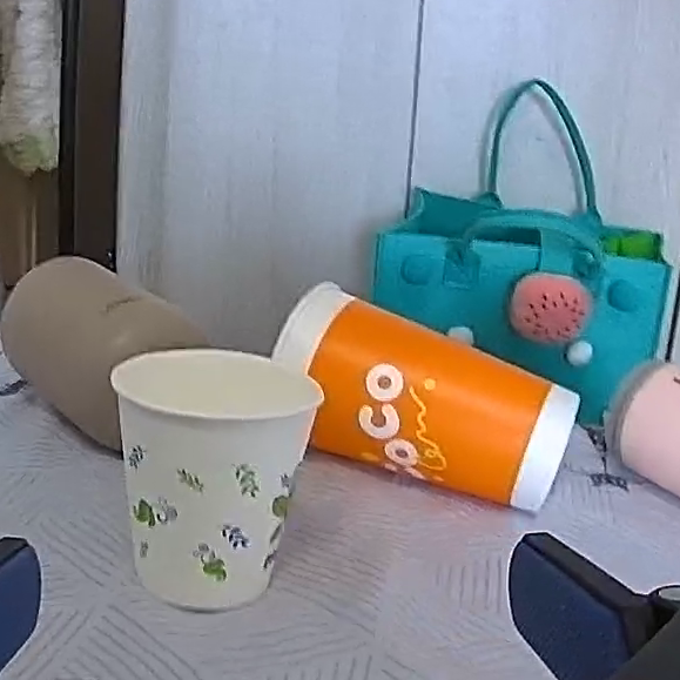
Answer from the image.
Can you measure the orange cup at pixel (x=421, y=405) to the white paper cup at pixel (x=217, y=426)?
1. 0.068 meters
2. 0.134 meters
2
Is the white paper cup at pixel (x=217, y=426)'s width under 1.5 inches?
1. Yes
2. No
2
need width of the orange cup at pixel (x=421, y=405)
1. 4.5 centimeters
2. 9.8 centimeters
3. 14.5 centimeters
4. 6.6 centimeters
4
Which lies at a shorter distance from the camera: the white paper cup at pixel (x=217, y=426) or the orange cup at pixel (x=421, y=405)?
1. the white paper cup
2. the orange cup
1
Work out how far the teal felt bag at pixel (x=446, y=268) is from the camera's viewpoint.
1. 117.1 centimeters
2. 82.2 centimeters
2
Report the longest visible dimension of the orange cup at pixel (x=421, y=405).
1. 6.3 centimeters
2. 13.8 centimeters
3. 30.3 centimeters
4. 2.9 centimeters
2
